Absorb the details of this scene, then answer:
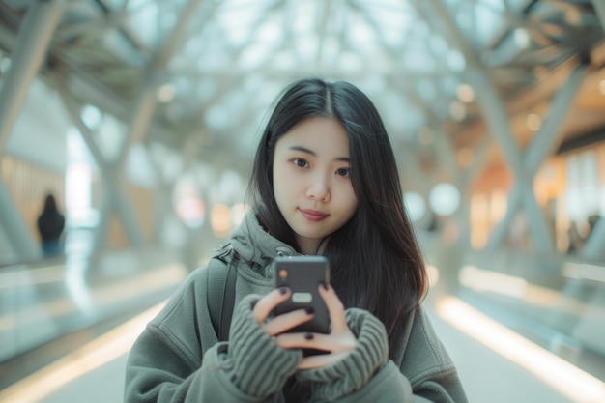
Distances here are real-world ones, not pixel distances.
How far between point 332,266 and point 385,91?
3552 cm

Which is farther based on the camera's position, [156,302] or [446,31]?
[446,31]

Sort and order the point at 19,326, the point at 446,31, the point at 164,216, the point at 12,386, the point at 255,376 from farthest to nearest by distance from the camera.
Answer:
1. the point at 164,216
2. the point at 446,31
3. the point at 19,326
4. the point at 12,386
5. the point at 255,376

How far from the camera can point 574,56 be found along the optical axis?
52.9ft

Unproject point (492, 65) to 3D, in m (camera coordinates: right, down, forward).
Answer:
(5.94, -4.26, 18.59)

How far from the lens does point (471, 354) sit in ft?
23.6

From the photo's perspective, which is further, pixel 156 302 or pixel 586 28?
pixel 586 28

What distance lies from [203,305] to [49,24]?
11295 millimetres

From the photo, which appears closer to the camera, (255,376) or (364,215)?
(255,376)

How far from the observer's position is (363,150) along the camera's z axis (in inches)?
74.5

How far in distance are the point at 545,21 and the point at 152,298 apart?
1211 cm

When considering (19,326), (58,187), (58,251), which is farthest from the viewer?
(58,187)

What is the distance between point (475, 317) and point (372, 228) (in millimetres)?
8043

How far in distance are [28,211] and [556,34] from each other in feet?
53.6

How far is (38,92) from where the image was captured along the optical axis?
20.1 m

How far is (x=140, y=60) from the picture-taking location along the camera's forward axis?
1917 centimetres

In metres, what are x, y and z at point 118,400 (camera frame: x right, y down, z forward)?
(-1.63, 1.77, 5.27)

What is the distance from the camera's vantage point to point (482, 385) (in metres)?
5.89

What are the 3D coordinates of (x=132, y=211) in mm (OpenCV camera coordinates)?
(-5819, 332, 20391)

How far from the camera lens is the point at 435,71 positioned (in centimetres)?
2267

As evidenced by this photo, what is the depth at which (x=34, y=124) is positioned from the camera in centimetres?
1920

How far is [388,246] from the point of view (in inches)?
78.2

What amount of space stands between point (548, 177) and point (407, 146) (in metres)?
16.3
